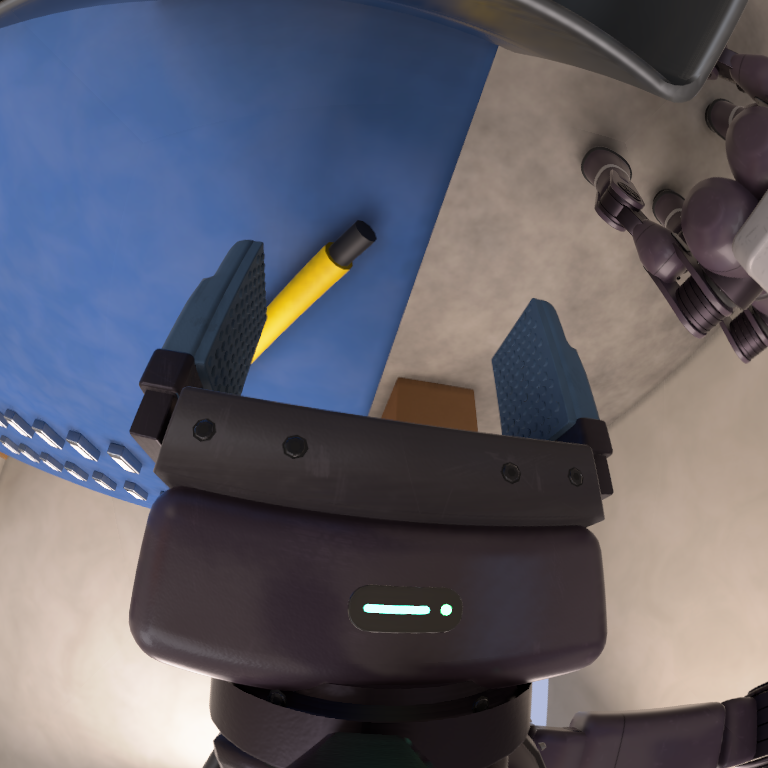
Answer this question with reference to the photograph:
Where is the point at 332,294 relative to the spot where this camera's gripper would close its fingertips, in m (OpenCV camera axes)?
(-0.030, -0.017, 0.051)

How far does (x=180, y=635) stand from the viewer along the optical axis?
3.9 centimetres

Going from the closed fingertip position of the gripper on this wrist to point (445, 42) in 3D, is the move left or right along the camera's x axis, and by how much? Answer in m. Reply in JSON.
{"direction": "right", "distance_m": 0.017}

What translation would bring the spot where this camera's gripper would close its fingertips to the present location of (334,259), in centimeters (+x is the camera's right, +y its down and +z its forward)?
(-2.5, -2.4, 1.7)

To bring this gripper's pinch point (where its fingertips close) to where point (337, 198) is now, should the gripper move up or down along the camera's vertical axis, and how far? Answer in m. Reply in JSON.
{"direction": "up", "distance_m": 0.048}

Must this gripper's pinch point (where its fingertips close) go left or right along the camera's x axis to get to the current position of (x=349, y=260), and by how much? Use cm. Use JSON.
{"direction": "left", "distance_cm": 1.8}

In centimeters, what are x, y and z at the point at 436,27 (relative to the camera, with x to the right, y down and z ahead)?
(1.7, -11.7, 7.4)

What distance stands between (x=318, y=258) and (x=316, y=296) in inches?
0.82

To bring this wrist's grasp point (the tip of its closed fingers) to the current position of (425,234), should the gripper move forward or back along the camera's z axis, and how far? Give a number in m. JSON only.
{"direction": "forward", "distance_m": 0.022}

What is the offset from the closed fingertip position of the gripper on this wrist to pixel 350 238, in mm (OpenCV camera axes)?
(-17, -31, 9)

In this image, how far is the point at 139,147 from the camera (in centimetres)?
10.5

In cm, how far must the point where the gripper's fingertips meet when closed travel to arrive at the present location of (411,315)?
110.2

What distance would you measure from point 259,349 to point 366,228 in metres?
0.10

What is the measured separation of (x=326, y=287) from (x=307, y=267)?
1.3 centimetres

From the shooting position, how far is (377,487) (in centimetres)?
6.2

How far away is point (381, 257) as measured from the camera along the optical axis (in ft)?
0.52

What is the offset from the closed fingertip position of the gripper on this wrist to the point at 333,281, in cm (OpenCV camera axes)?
(-2.6, -1.7, 2.7)

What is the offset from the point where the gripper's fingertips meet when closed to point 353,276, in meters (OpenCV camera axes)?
(-0.018, -0.024, 0.041)

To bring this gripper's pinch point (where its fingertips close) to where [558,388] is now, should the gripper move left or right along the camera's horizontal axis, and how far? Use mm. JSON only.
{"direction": "right", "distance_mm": 48}

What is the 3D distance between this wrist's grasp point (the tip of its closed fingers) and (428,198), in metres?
0.05
